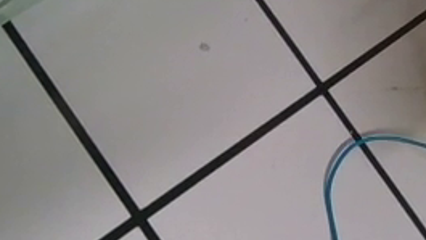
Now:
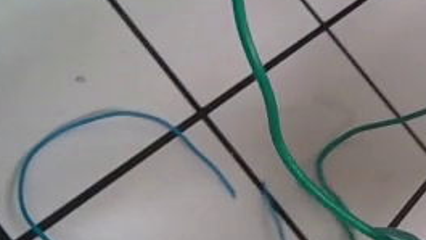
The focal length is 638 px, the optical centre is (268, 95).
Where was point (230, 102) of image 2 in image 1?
[349, 78]
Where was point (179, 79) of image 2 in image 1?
[300, 51]
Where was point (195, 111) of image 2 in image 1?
[315, 86]
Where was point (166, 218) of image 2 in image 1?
[286, 195]
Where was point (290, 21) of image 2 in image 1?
out of view
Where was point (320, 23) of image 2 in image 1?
out of view
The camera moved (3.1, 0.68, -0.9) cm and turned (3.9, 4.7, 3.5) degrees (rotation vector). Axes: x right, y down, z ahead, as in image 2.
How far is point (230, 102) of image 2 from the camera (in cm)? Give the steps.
Same point in image 1: (349, 78)
Lens distortion: small
Without the rotation = (349, 78) rotated by (-3.9, -4.7, -3.5) degrees = (296, 118)
Disparity in x = 296 − 230 = 66 px
Pixels from centre = 296 − 268 = 28 px
Depth = (focal length × move right − pixels from centre × move ahead) ÷ disparity = (638 × 3.1 − 28 × (-0.9)) ÷ 66 = (1977.8 − (-25.2)) ÷ 66 = 2003 ÷ 66 = 30.3 cm
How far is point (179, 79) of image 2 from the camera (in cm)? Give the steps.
Same point in image 1: (300, 51)
Lens distortion: small
Without the rotation = (300, 51) rotated by (-3.9, -4.7, -3.5) degrees = (246, 94)
Disparity in x = 246 − 179 = 67 px
Pixels from centre = 246 − 268 = -22 px
Depth = (focal length × move right − pixels from centre × move ahead) ÷ disparity = (638 × 3.1 − (-22) × (-0.9)) ÷ 67 = (1977.8 − 19.8) ÷ 67 = 1958 ÷ 67 = 29.2 cm
